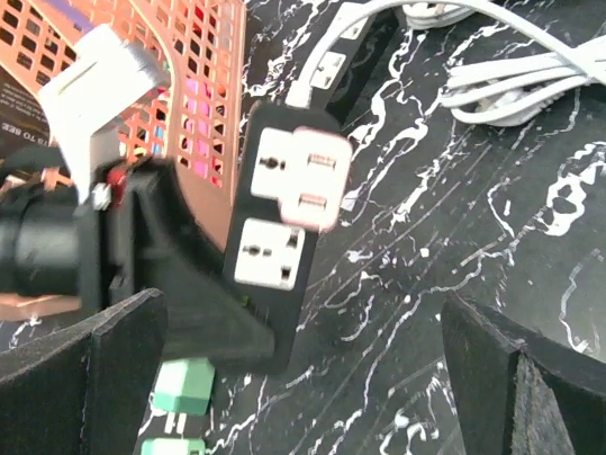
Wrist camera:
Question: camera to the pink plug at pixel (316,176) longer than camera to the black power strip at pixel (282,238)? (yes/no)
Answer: no

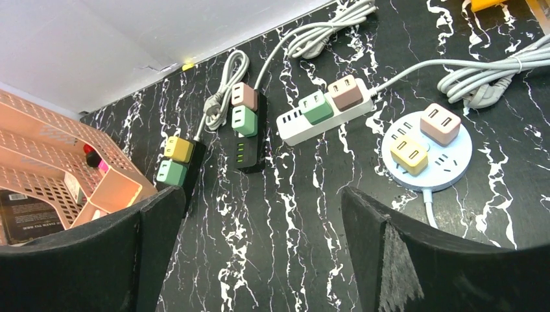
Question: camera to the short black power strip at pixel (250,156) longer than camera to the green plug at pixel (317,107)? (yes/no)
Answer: yes

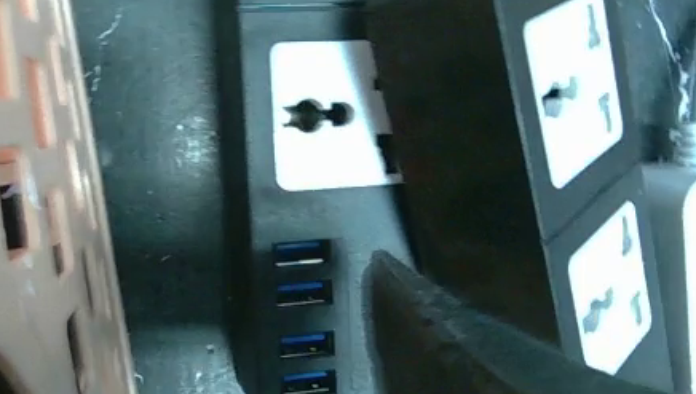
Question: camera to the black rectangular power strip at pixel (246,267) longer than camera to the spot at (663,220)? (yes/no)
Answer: no

